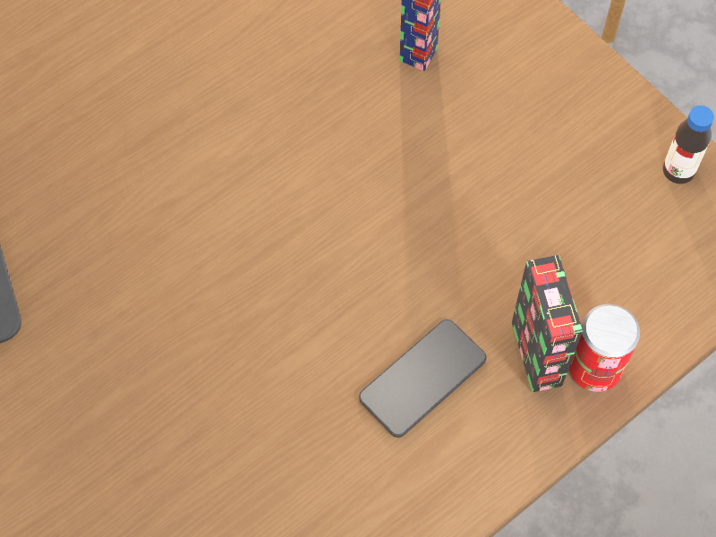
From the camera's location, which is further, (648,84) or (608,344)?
(648,84)

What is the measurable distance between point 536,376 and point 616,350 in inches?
4.24

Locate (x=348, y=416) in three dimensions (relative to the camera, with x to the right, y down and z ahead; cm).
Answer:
(-1.1, 17.9, 158.0)

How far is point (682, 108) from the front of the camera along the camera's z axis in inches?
103.56

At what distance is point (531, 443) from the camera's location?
1.56 metres

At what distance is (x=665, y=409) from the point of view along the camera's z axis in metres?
2.36

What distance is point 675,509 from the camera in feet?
7.47

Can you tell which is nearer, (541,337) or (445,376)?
(541,337)

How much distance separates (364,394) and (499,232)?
0.28 meters

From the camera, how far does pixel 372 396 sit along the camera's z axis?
5.190 ft

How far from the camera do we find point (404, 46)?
1.76 metres

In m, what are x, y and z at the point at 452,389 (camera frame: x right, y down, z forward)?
(0.114, 0.147, 1.585)

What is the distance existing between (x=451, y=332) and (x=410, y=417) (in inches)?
4.81

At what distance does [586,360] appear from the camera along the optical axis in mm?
1520

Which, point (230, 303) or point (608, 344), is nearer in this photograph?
point (608, 344)

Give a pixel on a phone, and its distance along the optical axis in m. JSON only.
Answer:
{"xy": [421, 378], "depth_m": 1.591}

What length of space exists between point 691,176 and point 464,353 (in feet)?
1.28

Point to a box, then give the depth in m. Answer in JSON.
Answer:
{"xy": [546, 323], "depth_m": 1.438}

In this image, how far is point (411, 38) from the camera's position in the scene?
1.74m
